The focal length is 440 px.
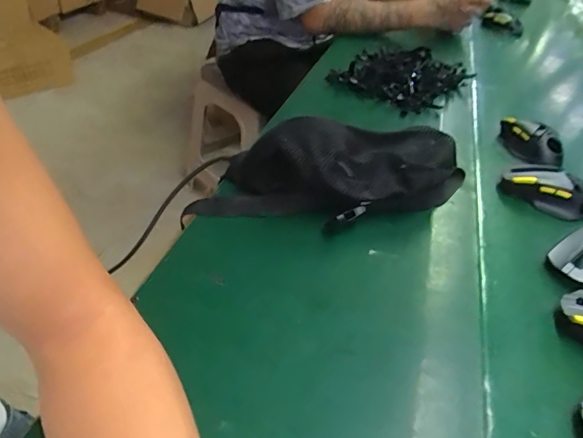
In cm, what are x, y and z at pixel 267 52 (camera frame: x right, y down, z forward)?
(-6.1, -42.7, 111.8)

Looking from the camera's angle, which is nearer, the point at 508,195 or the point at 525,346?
the point at 525,346

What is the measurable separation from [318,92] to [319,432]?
0.81 m

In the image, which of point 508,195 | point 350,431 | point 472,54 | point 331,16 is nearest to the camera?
point 350,431

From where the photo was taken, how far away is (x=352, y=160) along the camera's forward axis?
459mm

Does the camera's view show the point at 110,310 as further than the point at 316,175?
No

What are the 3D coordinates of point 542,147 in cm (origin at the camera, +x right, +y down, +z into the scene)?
(35.4, -10.1, 61.6)

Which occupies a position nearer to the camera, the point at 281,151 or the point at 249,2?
the point at 281,151

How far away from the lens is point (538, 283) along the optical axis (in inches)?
17.45

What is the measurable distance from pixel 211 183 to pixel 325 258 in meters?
1.05

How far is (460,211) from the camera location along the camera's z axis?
51.5cm

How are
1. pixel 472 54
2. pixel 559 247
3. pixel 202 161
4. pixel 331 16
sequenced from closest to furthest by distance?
pixel 559 247 → pixel 331 16 → pixel 472 54 → pixel 202 161

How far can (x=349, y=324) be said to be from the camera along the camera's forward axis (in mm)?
388

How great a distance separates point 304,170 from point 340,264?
10.1 cm

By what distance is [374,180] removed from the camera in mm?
466

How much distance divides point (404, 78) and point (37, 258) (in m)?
0.63

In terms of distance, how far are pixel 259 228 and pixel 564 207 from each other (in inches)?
14.48

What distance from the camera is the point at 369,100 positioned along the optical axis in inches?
29.11

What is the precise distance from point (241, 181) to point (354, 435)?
30.9 cm

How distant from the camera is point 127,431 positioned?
235 mm

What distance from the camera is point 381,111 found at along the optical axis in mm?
725

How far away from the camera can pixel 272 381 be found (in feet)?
1.10

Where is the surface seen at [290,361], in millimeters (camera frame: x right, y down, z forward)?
(0, 114, 349)
